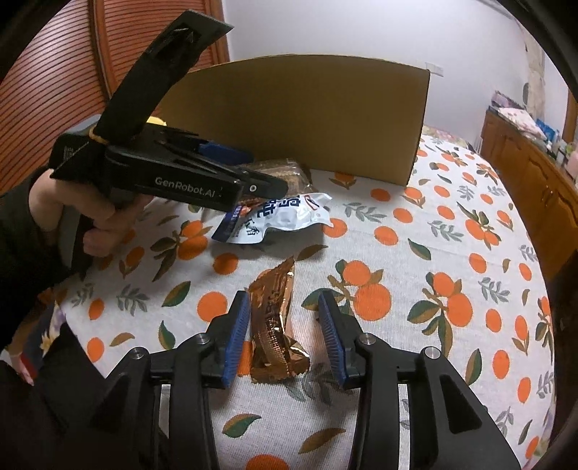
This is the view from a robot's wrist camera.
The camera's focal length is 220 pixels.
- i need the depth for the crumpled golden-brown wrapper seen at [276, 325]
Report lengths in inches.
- 4.0 in
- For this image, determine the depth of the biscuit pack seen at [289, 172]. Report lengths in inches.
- 7.1 in
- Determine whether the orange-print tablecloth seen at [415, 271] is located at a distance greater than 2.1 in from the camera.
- Yes
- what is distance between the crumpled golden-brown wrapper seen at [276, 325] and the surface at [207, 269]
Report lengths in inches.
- 2.9 in
